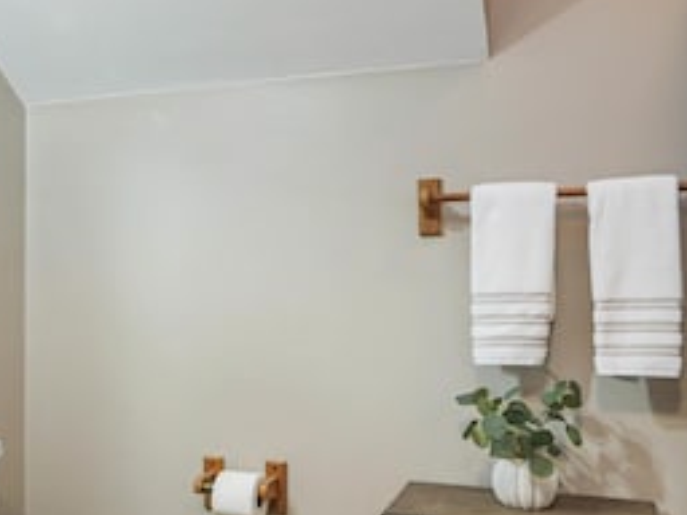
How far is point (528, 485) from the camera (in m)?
1.546
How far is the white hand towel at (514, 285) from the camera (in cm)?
162.4
